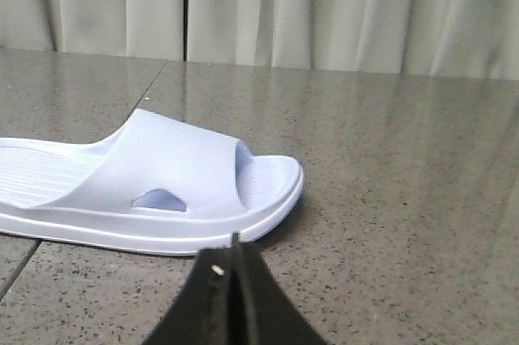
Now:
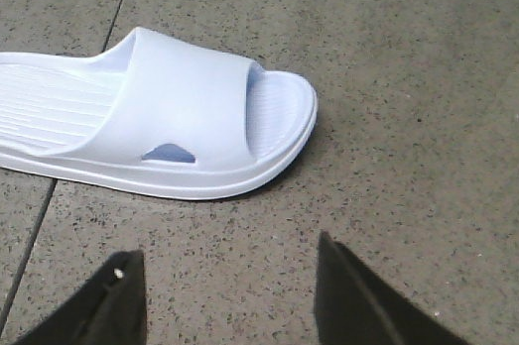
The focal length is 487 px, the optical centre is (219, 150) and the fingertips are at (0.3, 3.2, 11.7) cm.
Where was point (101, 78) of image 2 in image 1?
[96, 161]
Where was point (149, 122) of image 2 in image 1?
[140, 169]
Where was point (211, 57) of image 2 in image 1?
[202, 133]
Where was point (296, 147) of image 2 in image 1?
[286, 203]
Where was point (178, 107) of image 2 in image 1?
[169, 159]
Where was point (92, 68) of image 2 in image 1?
[89, 153]
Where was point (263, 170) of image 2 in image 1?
[255, 221]
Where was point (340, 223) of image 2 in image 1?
[339, 276]
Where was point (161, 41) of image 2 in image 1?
[155, 118]
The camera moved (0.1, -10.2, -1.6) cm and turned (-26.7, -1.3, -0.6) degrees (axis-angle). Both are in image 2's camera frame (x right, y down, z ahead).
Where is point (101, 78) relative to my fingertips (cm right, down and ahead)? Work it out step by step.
Match in image 1: (96, 161)
Lens distortion: small
Corrected for the turn = (96, 161) rotated by (26.7, 1.3, 0.6) degrees = (97, -82)
Disparity in y = -82 - 78 = -160 px
Pixels from centre = -82 - 150 = -232 px
Depth = (focal length * move down - pixels from centre * move ahead) / disparity = (487 * (-10.2) - (-232) * (-1.6)) / (-160) = (-4967.4 - 371.2) / (-160) = -5338.6 / (-160) = 33.4 cm
Right of the camera = (x - centre x) * depth / focal length = (101 - 219) * 33.4 / 487 = -8.1 cm
Down from the camera = (y - centre y) * depth / focal length = (78 - 150) * 33.4 / 487 = -4.9 cm
From the fingertips = (right, down, depth) - fingertips = (-8.1, -4.9, 33.4) - (0.3, 3.2, 11.7) = (-8.4, -8.1, 21.7) cm
Would the fingertips close on that exact spot? no
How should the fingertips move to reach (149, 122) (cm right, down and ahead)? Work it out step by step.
Match in image 1: (140, 169)
Lens distortion: small
Corrected for the turn = (140, 169) rotated by (26.7, 1.3, 0.6) degrees = (145, -72)
Disparity in y = -72 - 122 = -194 px
Pixels from centre = -72 - 150 = -222 px
Depth = (focal length * move down - pixels from centre * move ahead) / disparity = (487 * (-10.2) - (-222) * (-1.6)) / (-194) = (-4967.4 - 355.2) / (-194) = -5322.6 / (-194) = 27.4 cm
Right of the camera = (x - centre x) * depth / focal length = (149 - 219) * 27.4 / 487 = -3.9 cm
Down from the camera = (y - centre y) * depth / focal length = (122 - 150) * 27.4 / 487 = -1.6 cm
From the fingertips = (right, down, depth) - fingertips = (-3.9, -1.6, 27.4) - (0.3, 3.2, 11.7) = (-4.2, -4.8, 15.7) cm
Would the fingertips close on that exact spot? no
